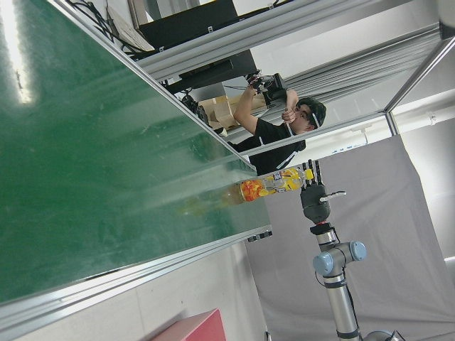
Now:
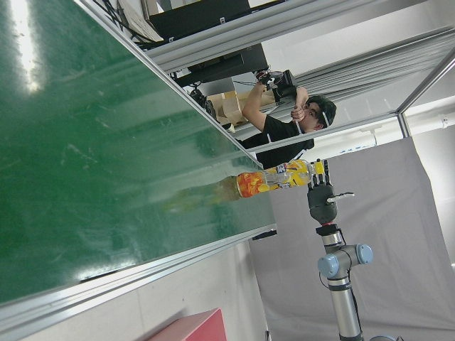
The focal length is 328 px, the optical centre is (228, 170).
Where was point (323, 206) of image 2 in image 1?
[316, 205]
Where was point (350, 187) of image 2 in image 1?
[342, 186]
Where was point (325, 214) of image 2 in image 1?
[319, 213]
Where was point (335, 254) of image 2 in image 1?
[330, 252]
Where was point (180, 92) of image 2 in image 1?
[172, 99]
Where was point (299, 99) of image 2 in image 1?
[289, 101]
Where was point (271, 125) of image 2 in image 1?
[262, 128]
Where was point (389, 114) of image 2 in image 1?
[377, 113]
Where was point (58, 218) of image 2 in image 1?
[64, 221]
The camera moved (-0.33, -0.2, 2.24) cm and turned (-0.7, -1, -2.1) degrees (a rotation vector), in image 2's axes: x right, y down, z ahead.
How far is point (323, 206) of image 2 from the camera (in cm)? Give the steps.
Same point in image 1: (316, 205)
Lens distortion: small
With the camera's turn undone = (316, 205) rotated by (0.7, 1, 2.1) degrees = (321, 204)
Disparity in x = 321 - 323 = -2 px, too small to triangulate
Depth by eye ≈ 133.5 cm
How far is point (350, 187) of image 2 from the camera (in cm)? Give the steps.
Same point in image 1: (342, 186)
Lens distortion: small
With the camera's turn undone = (342, 186) rotated by (0.7, 1, 2.1) degrees = (348, 186)
Disparity in x = 348 - 350 = -2 px, too small to triangulate
Depth by eye ≈ 163.8 cm
